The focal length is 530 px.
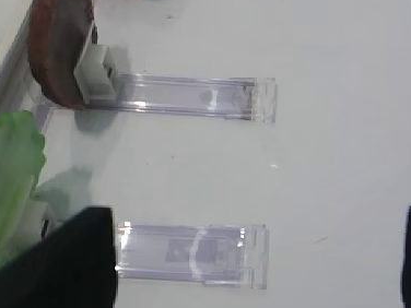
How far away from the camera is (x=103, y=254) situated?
115 mm

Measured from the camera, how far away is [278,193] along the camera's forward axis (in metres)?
0.353

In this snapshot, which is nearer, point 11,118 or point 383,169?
point 11,118

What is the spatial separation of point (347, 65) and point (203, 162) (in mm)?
144

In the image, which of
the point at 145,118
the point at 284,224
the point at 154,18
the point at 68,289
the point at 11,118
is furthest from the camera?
the point at 154,18

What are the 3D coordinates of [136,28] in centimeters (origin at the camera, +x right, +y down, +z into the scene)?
(-5.5, -10.2, 44.1)

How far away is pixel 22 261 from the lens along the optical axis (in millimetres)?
95

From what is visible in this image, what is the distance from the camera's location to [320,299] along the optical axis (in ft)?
1.037

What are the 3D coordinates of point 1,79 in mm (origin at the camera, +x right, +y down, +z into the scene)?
(-140, -52, 386)

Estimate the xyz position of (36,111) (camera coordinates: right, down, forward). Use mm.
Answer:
(-118, -30, 391)

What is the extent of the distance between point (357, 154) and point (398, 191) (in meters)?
0.038

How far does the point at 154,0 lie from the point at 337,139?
0.201 m

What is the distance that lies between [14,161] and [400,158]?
24.7cm

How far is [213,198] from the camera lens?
1.160 ft

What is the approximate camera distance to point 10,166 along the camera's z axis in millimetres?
288

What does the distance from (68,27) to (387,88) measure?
0.235 meters

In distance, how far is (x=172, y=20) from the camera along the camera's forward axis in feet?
1.462

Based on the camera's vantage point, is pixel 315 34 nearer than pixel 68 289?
No

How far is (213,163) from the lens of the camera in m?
0.370

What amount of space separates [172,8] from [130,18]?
36 mm

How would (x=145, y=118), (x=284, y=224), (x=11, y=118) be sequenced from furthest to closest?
(x=145, y=118) → (x=284, y=224) → (x=11, y=118)

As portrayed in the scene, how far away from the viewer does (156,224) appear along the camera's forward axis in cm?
34.5

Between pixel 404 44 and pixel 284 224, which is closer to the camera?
pixel 284 224
